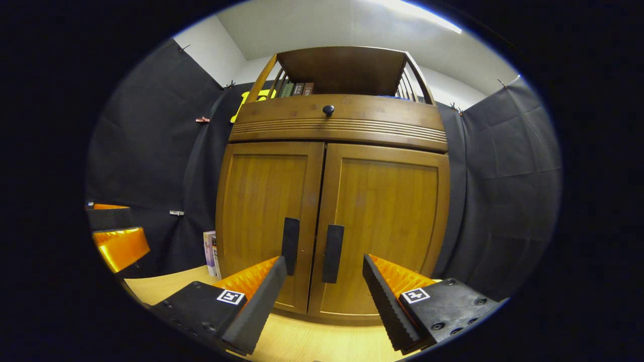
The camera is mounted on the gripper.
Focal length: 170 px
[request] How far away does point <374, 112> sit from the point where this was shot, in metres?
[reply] 0.326
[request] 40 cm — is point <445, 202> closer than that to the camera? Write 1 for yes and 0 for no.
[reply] 1
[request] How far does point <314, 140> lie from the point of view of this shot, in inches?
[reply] 13.4
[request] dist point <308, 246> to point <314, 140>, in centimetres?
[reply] 25.9
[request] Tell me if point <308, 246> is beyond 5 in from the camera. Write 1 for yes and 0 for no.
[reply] 1
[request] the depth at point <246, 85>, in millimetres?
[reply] 944
